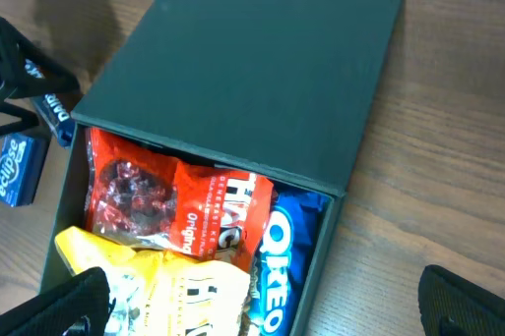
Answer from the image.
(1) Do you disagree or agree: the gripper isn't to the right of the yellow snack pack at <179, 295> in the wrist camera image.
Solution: Disagree.
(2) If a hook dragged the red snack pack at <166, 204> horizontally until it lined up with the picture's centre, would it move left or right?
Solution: Right.
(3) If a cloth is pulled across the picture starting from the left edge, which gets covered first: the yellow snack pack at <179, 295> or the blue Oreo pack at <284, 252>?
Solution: The yellow snack pack.
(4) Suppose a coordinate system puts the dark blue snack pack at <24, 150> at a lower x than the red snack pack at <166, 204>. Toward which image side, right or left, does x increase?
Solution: Right.
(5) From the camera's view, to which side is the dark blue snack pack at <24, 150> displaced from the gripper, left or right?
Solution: Left.
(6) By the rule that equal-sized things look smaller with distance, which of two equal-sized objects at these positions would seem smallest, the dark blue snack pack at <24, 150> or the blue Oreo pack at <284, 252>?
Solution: The dark blue snack pack.
